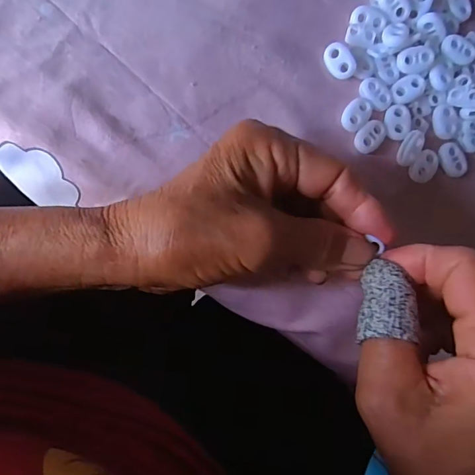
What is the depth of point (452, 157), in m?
0.275
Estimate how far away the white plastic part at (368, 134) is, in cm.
27.0
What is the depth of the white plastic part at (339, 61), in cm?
26.8
